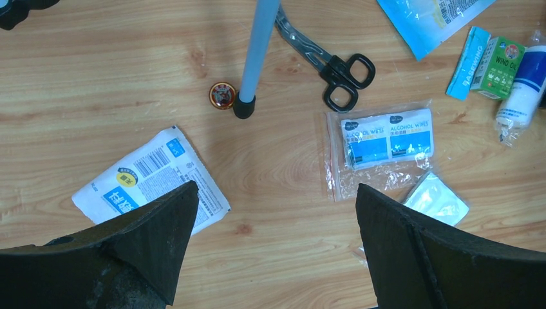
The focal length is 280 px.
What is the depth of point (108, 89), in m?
0.253
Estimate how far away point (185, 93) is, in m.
0.262
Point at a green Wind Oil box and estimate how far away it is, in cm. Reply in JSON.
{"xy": [503, 54], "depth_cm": 28.6}
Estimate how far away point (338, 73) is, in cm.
27.6
